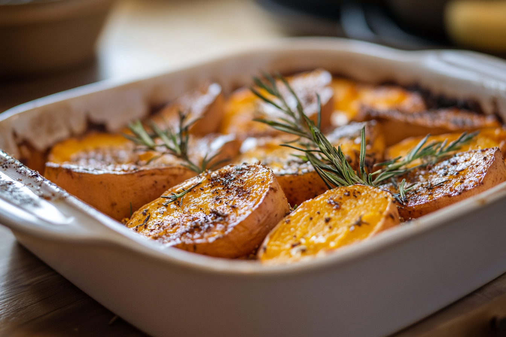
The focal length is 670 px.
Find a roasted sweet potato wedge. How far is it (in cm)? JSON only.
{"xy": [126, 169], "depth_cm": 31.5}
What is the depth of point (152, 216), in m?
0.29
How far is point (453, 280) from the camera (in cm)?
26.9
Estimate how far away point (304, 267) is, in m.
0.23
